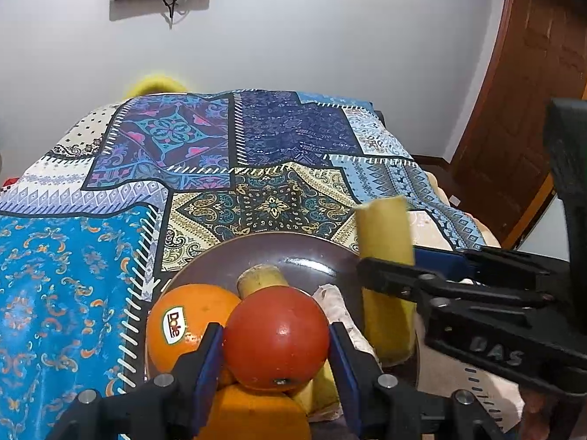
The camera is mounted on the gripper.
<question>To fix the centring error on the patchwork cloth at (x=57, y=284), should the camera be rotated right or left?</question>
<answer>left</answer>
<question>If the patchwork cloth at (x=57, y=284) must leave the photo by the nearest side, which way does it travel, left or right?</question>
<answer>left</answer>
